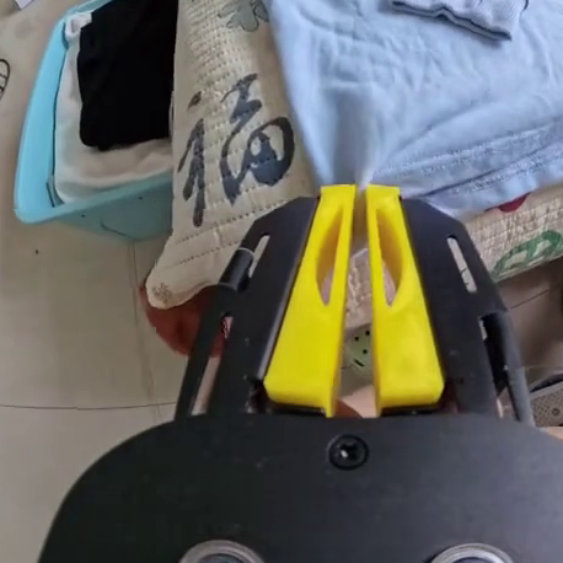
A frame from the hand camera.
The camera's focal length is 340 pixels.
Query: How much distance separates the camera from point x=203, y=76? A rough figure will do.
Result: ~23 centimeters
Query: I want to know how far point x=518, y=240 is from the camera. A rough figure will do.
Result: ~23 centimeters
Query: Please tell me the depth of point x=277, y=376 as seen from the camera. A rough figure will do.
Result: ~7 centimeters
Query: Tell me which of point x=379, y=52 and point x=413, y=320 is more distant from the lens.
Result: Point x=379, y=52
Query: Camera-to-point x=318, y=180 range? A rough figure will do.
Result: ~17 centimeters
Query: How far does the camera sit from point x=208, y=11? A rough figure will do.
Result: ~25 centimeters
Query: Checking: how far is point x=518, y=240 from point x=413, y=320? A rough figure will do.
Result: ~22 centimeters
